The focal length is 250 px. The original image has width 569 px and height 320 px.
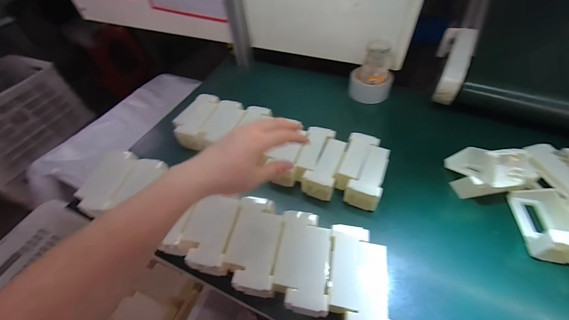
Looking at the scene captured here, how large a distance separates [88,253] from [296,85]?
689 mm

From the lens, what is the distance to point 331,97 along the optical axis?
756 mm

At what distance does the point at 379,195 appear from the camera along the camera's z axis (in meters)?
0.396

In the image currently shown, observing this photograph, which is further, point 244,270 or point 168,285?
point 168,285

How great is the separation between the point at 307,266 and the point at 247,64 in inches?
24.89

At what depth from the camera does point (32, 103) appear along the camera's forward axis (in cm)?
114.3

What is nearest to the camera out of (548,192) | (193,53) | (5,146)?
(548,192)

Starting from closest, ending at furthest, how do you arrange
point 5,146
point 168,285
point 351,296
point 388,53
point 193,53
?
1. point 351,296
2. point 388,53
3. point 168,285
4. point 5,146
5. point 193,53

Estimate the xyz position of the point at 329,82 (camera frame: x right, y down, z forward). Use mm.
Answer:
(135, -231, 742)

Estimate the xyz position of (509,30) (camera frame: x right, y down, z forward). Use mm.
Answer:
(1067, -613, 1172)

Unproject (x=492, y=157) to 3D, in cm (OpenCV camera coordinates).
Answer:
(31.4, -0.3, 37.3)

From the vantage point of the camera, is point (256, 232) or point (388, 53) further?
point (388, 53)

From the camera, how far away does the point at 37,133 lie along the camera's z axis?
1203mm

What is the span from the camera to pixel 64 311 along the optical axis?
0.655 feet

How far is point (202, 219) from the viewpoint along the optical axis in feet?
1.300

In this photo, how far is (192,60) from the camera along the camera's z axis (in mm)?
2059

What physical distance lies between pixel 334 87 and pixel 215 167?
572 mm

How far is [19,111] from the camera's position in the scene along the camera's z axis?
1.115 meters

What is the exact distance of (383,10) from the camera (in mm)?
552

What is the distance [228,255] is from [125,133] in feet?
2.423

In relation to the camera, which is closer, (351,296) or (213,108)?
(351,296)

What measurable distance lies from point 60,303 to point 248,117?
42.0 centimetres

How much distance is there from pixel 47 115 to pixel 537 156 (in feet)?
5.856
